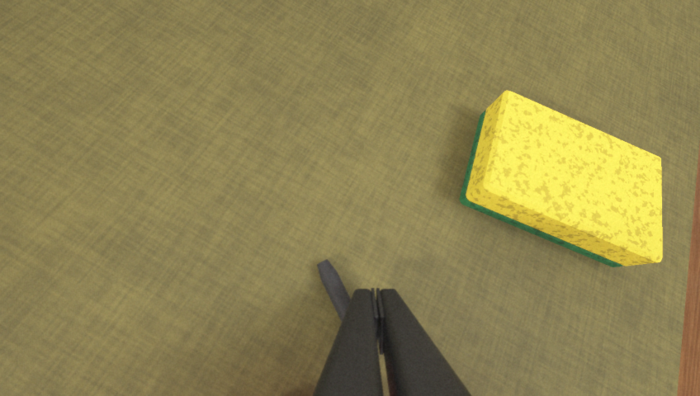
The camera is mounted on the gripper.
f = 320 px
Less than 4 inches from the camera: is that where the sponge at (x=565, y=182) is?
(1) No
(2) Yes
(1)
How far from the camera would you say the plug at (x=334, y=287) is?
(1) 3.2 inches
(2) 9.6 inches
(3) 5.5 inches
(3)
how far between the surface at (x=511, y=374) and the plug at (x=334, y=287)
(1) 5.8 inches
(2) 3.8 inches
(2)
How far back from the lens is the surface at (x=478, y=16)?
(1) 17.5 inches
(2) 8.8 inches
(2)
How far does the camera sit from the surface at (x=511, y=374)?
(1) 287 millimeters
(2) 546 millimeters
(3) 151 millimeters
(3)
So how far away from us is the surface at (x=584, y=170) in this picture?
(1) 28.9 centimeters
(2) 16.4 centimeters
(2)
